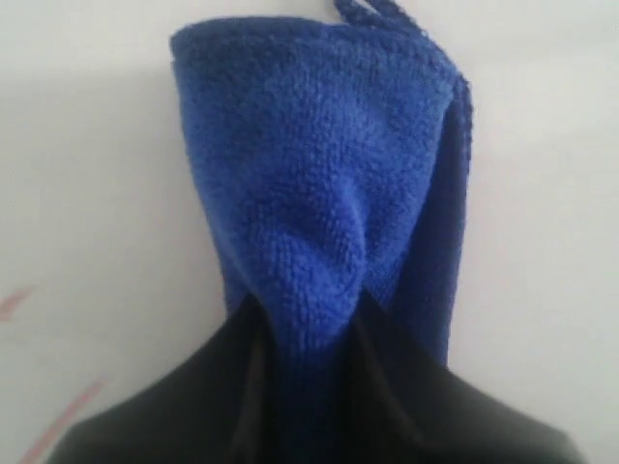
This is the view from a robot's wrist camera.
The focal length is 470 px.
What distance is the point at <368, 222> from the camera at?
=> 11.4 centimetres
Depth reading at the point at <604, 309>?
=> 18.2 centimetres
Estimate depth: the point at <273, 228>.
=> 10.1 centimetres
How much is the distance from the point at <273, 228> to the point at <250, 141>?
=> 1.9 centimetres
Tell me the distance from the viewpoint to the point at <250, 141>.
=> 10.2 centimetres
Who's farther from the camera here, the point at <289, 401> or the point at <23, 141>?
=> the point at <23, 141>
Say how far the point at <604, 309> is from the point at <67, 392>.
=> 19.0 centimetres
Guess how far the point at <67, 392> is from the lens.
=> 14.6 centimetres
